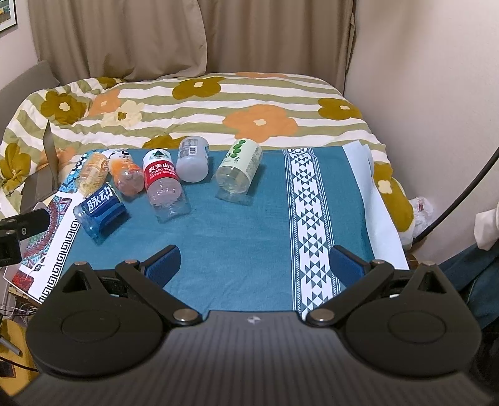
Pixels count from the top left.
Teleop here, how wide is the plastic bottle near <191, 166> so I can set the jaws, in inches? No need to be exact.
Looks like 2 in.
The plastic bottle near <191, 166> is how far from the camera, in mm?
About 399 mm.
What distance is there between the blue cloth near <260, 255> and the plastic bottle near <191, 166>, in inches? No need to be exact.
Somewhere around 8 in.
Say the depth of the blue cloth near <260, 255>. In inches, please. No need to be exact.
Its depth is about 13 in.
